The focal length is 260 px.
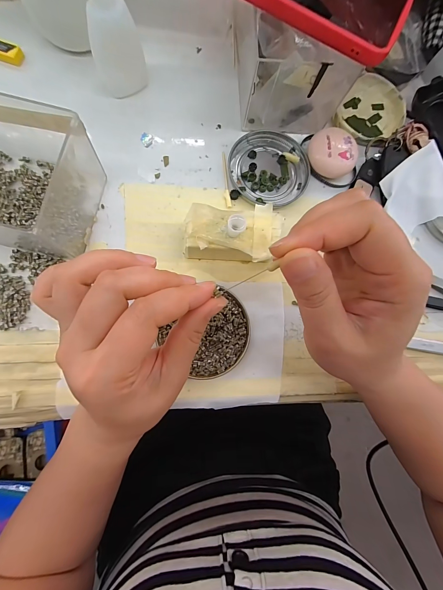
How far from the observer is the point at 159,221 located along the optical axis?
0.795 feet

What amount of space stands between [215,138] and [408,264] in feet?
0.736

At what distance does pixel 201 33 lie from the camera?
280 millimetres

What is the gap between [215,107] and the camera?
0.874 ft

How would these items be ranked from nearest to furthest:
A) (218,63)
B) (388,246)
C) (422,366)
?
(388,246) → (422,366) → (218,63)

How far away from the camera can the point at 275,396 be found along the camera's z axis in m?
0.229

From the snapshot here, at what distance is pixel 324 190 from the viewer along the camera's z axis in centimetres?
26.7

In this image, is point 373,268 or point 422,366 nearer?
point 373,268

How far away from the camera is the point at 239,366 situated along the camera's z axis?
22.6 cm

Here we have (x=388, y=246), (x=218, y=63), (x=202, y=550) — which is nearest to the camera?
(x=388, y=246)

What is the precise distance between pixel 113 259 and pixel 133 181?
14.6 centimetres

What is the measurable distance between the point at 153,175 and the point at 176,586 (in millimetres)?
322

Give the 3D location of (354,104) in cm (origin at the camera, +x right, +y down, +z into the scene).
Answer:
(14.4, -20.8, 28.5)

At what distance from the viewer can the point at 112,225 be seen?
9.31 inches

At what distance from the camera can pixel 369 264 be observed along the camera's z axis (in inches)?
4.75

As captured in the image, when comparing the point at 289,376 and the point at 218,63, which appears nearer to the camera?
the point at 289,376

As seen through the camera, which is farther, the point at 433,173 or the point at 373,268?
the point at 433,173

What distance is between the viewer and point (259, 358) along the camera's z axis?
229mm

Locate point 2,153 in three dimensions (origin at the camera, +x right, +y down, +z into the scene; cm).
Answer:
(-19.5, -12.6, 23.1)

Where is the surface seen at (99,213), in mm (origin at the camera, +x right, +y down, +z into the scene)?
(-111, -74, 236)

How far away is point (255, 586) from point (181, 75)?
0.437 metres

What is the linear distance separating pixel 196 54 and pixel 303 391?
359mm

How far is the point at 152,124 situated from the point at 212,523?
40.0 cm
